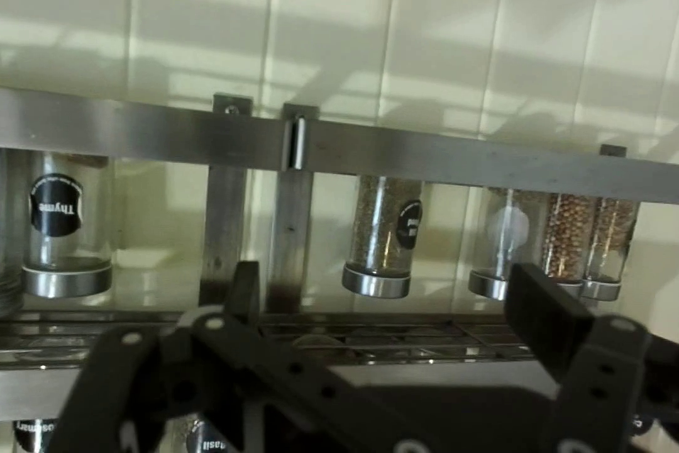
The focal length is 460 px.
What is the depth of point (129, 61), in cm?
27.9
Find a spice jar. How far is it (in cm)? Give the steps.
Location: (375, 277)
Opposite edges: (353, 231), (414, 242)
Size in the image = √((414 − 353)² + (242 − 231)²) = 62 px
Actual size ≈ 3.8 cm
Distance from the camera = focal length × actual size ÷ size in the image = 460 × 3.8 ÷ 62 = 28.2 cm
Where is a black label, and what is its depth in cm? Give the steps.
Location: (56, 190)
Opposite edges: (55, 173), (55, 236)
Size in the image = 236 − 173 = 63 px
Actual size ≈ 3.1 cm
Distance from the camera = focal length × actual size ÷ size in the image = 460 × 3.1 ÷ 63 = 22.6 cm
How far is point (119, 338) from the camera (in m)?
0.106
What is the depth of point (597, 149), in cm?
37.2
